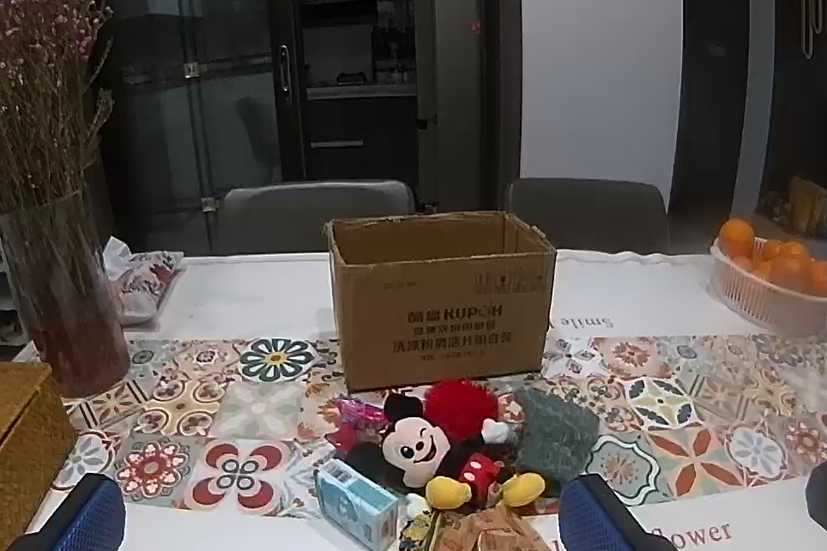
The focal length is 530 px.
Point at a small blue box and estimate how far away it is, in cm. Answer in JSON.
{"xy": [357, 505], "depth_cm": 39.0}
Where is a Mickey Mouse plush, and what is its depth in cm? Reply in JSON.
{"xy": [447, 454], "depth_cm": 44.3}
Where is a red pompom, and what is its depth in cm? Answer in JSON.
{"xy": [461, 408], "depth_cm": 47.7}
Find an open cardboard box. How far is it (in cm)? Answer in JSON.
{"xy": [440, 304], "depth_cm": 53.9}
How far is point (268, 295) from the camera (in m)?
0.815
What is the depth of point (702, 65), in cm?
251.1
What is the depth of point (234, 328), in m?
0.737
